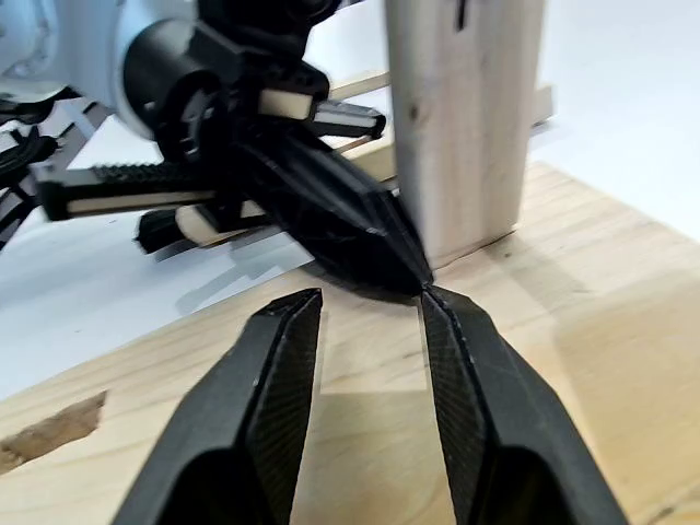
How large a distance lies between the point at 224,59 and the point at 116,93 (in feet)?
0.200

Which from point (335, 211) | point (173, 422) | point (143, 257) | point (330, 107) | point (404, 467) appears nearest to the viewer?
point (173, 422)

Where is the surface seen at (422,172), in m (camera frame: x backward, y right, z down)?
(-0.104, 0.019, -0.033)

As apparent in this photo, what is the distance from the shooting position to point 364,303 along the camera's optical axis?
0.388 feet

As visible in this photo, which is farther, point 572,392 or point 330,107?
point 330,107

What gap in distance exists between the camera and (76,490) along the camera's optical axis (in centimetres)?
9.6

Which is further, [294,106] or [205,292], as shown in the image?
[205,292]

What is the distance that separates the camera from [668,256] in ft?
0.332

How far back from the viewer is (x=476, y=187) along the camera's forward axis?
11.2cm

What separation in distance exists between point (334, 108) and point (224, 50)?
60mm

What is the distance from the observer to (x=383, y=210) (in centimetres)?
10.7

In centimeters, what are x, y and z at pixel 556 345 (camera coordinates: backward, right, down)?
(-9.3, 5.4, 1.8)

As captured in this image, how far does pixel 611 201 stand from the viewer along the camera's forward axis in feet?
0.407

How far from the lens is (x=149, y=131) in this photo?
12.9 cm

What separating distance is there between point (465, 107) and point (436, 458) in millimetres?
95

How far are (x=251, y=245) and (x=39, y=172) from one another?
0.097 meters

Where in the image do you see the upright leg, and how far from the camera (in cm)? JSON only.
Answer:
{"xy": [466, 121], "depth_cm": 9.9}

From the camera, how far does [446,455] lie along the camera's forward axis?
7.7cm
